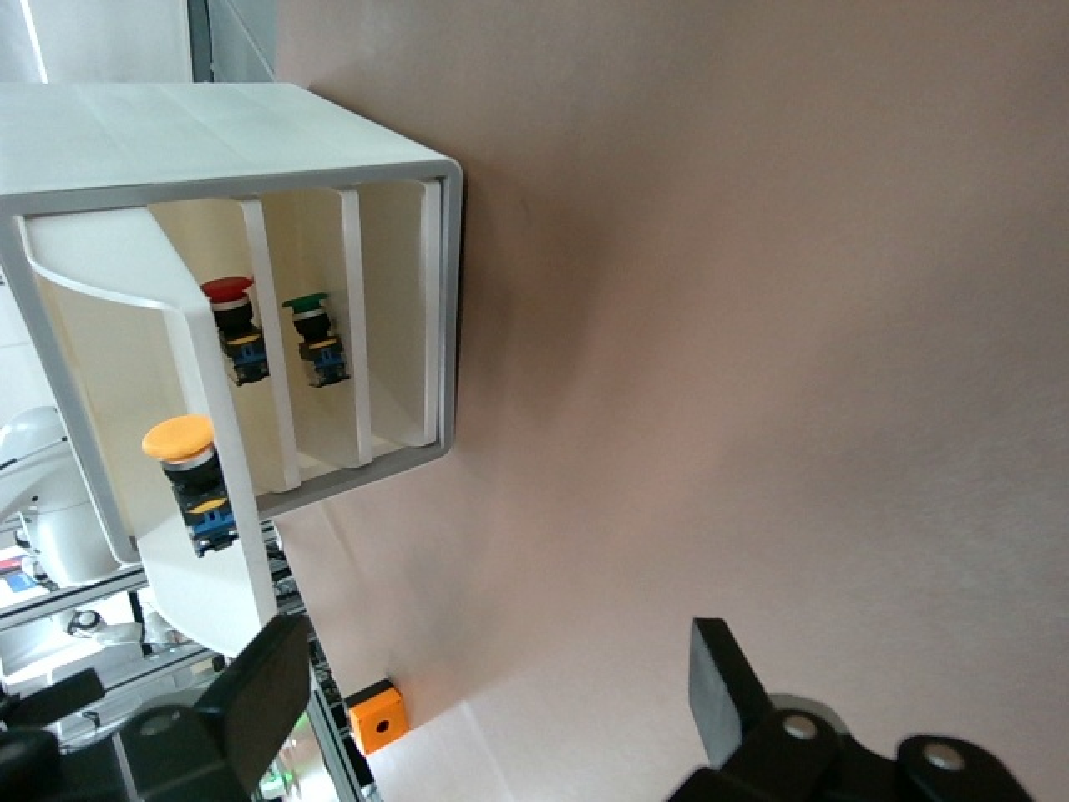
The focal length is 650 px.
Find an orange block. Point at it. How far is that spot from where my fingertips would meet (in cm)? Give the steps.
Where the fingertips would meet: at (499, 652), depth ≈ 16.4 cm
Orange block: at (376, 717), depth ≈ 100.4 cm
Forward = object depth − fingertip depth = 100.4 − 16.4 = 84.0 cm
Right of the fingertips ≈ -24.4 cm
Down from the fingertips ≈ 42.1 cm
Straight-line distance = √(forward² + right² + down²) = √(84.0² + (-24.4)² + 42.1²) = 97.1 cm
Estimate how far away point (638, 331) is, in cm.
38.4
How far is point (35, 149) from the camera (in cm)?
40.1
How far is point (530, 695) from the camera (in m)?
0.633
